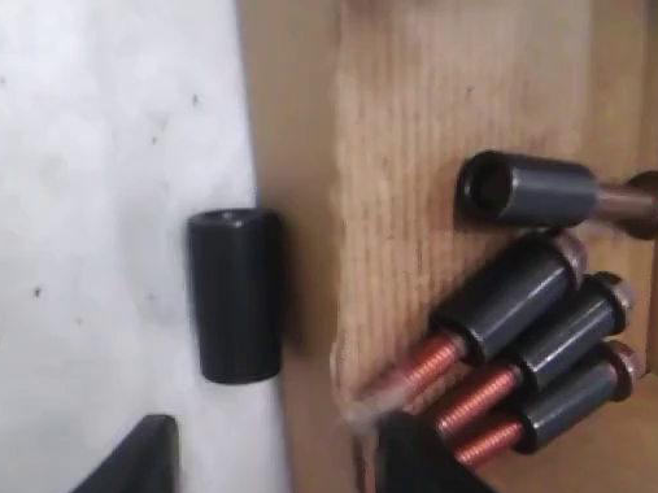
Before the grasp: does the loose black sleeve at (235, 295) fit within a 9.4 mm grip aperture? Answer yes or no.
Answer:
no
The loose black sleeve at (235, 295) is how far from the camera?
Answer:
13.2 cm
